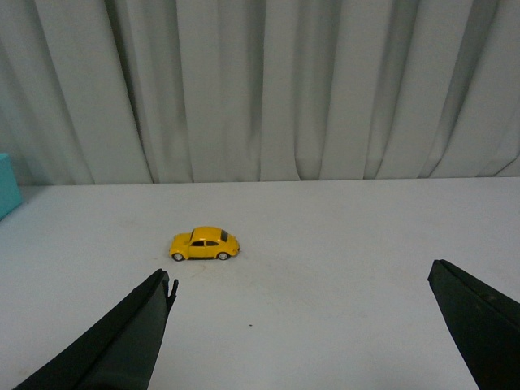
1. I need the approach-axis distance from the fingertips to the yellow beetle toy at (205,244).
29.2 centimeters.
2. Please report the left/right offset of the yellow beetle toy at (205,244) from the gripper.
8.7 centimeters to the left.
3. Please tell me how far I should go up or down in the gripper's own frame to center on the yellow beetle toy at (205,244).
21.8 centimeters down.
